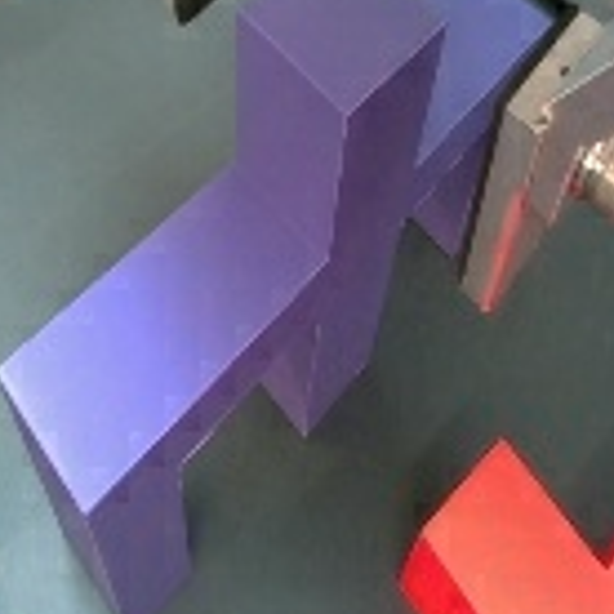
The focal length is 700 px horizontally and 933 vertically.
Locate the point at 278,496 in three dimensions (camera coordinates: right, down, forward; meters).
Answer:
(-0.008, 0.040, 0.199)

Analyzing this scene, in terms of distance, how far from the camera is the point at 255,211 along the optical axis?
0.15m

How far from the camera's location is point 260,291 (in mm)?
147

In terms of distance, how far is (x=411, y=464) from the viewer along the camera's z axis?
0.679 ft

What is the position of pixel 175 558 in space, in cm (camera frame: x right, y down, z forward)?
(-3.2, 4.6, 17.2)

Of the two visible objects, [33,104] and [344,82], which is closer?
[344,82]

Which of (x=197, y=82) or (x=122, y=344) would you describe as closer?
(x=122, y=344)

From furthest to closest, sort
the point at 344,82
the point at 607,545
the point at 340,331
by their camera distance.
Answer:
the point at 607,545, the point at 340,331, the point at 344,82

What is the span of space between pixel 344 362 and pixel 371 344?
0.54 inches

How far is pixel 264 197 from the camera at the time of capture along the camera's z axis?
157 millimetres

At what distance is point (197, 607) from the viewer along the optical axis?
7.28 inches

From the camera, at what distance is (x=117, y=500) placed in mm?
131

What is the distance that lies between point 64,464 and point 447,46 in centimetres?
12.4

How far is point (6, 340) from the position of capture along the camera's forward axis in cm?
21.1

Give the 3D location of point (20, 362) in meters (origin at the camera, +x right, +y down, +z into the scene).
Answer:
(-0.056, 0.008, 0.135)

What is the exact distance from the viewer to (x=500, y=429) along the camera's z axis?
8.45 inches

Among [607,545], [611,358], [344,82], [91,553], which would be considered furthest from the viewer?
[611,358]

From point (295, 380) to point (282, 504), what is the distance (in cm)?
2.8

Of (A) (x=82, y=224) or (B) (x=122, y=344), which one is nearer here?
(B) (x=122, y=344)

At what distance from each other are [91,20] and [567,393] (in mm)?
206

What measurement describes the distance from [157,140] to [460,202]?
0.357 ft

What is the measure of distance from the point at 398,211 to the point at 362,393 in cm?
5.9

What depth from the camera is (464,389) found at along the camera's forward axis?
21.9 cm
